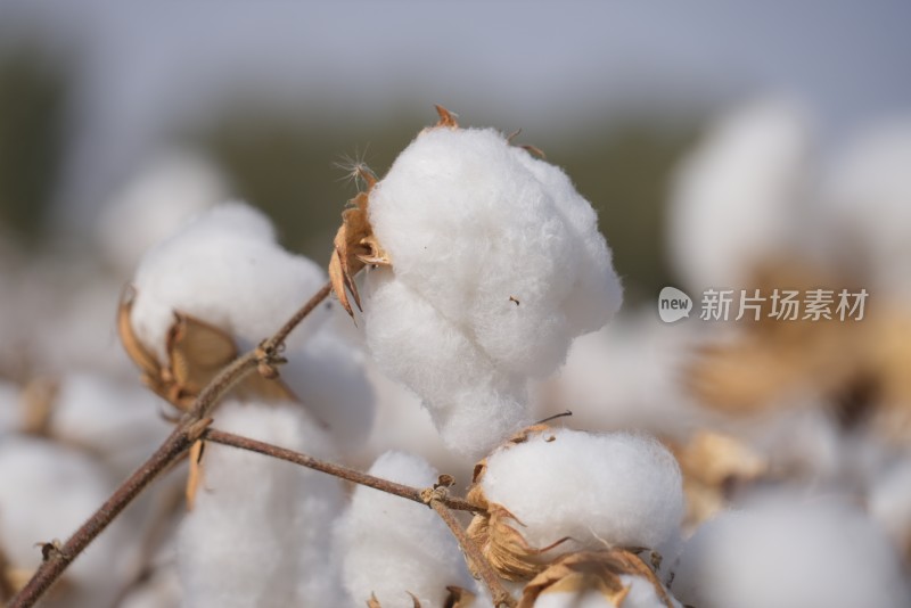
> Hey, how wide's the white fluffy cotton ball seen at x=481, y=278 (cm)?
Just about 6.6cm.
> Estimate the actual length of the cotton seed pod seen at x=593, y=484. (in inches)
I'd guess 2.1in.
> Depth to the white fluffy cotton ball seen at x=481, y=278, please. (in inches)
Its depth is about 17.3in.
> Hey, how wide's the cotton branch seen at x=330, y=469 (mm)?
It's about 3mm across.
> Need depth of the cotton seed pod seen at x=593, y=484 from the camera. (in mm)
I'd estimate 425mm.
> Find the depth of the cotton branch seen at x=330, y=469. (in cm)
About 46.0cm from the camera.
